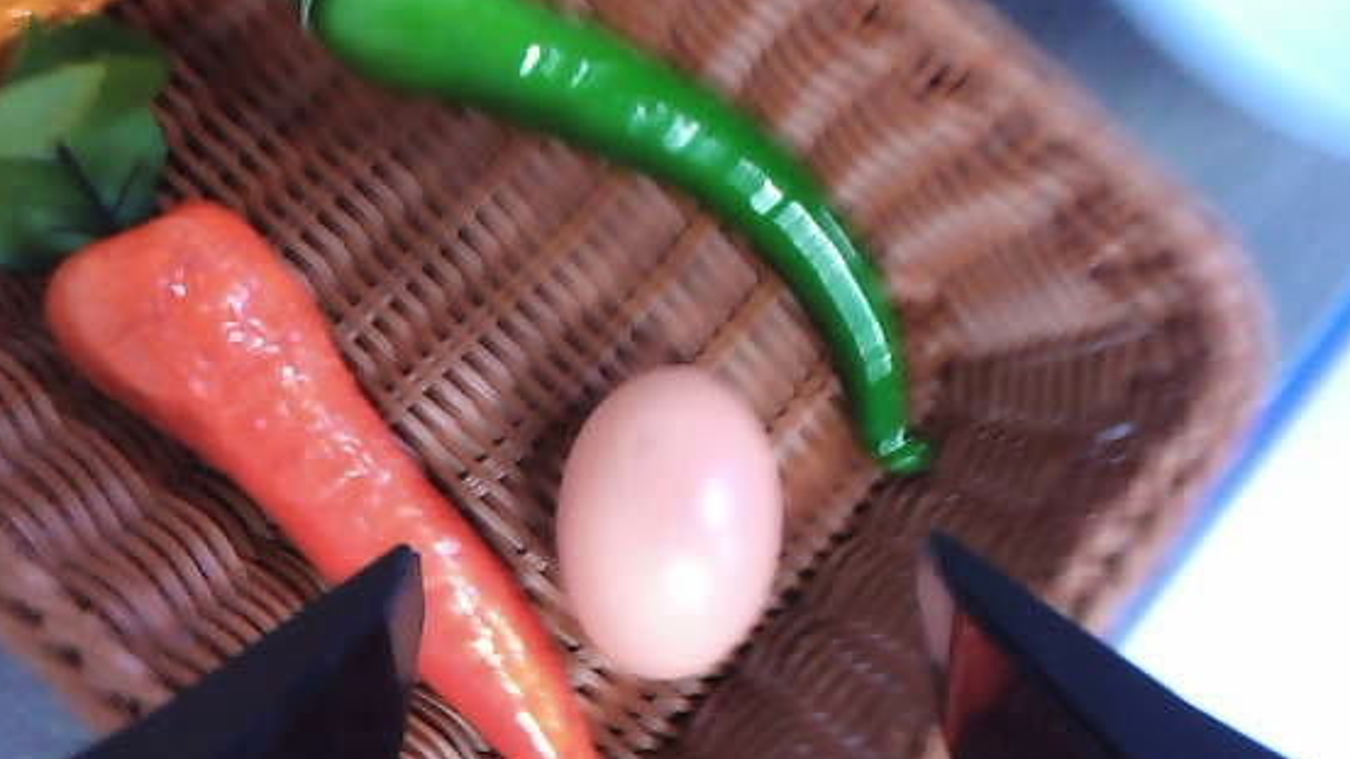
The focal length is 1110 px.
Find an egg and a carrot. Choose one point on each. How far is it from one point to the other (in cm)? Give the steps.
Egg: pixel (670, 491), depth ≈ 21.1 cm
Carrot: pixel (176, 313), depth ≈ 20.7 cm
Difference in the image plane ≈ 9.8 cm
Depth difference = 21.1 - 20.7 = 0.4 cm
Distance = √(difference in the image plane² + depth difference²) = √(9.8² + 0.4²) = 9.8 cm
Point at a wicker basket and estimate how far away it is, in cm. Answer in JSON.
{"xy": [496, 276], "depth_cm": 25.3}
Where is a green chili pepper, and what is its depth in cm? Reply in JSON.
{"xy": [408, 15], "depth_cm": 22.3}
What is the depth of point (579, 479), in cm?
21.8
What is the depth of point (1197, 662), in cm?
26.4
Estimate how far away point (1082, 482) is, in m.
0.216
